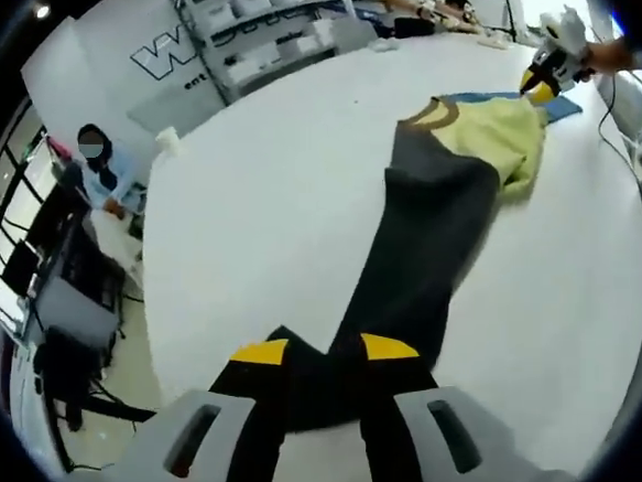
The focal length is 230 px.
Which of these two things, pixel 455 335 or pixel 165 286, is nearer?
pixel 455 335

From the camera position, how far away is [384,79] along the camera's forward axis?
45.9cm

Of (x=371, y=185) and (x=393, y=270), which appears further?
(x=371, y=185)

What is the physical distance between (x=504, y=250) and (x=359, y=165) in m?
0.19

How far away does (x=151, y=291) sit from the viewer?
25.2 centimetres

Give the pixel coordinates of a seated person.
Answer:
(98, 161)

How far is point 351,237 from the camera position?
21.2 cm

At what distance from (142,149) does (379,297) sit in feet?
8.44

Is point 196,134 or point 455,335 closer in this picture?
point 455,335

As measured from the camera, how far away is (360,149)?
0.959ft

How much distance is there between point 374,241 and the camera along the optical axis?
19.9 cm

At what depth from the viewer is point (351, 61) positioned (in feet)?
2.29

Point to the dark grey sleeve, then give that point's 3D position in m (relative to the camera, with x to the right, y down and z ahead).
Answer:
[427,244], at (0.084, 0.003, 0.172)

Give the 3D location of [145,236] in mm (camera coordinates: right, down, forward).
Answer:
(-323, -5, 345)

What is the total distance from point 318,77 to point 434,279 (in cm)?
73.0

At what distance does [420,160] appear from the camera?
242 millimetres

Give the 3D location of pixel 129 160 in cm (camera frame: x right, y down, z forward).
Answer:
(-140.3, -57.4, 121.1)

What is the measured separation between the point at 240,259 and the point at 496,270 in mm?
242

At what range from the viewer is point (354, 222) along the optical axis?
22.2 cm
